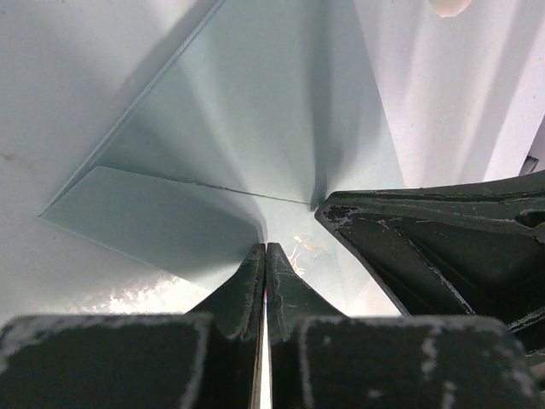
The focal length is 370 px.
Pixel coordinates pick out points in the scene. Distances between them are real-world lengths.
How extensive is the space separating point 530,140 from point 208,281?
0.500 meters

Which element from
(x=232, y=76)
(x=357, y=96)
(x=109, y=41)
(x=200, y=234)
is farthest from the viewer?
(x=357, y=96)

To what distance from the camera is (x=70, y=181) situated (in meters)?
0.088

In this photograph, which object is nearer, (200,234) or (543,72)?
(200,234)

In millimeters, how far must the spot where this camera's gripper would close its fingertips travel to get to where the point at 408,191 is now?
67

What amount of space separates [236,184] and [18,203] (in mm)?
66

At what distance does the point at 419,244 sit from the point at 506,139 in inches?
12.06

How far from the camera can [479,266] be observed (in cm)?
13.8

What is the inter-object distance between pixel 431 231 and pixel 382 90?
6.9cm

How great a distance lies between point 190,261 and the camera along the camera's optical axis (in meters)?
0.131

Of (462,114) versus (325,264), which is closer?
(325,264)

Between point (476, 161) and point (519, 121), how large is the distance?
0.100 meters

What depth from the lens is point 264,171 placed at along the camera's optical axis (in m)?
0.137

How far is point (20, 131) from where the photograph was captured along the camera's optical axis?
76mm

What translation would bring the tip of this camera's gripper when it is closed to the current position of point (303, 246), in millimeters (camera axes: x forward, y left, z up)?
(33, -18, -2)

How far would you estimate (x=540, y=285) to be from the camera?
0.124m

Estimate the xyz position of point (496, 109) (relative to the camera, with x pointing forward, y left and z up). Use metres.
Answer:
(0.311, -0.191, 0.081)

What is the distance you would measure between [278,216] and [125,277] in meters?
0.066

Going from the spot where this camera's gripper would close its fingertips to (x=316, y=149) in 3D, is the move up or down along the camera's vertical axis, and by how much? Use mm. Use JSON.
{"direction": "up", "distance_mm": 42}

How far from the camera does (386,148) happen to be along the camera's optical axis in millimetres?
198

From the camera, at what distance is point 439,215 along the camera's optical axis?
0.455 feet

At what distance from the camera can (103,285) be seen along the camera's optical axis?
109 millimetres

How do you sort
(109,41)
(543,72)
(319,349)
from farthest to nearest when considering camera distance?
(543,72)
(109,41)
(319,349)

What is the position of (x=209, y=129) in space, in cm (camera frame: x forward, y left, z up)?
(11.1, 1.9, 2.3)

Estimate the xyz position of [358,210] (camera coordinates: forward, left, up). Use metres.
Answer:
(0.160, -0.037, -0.003)

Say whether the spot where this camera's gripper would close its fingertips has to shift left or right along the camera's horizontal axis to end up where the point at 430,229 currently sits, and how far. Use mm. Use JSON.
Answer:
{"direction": "right", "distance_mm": 65}

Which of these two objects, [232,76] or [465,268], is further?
[465,268]
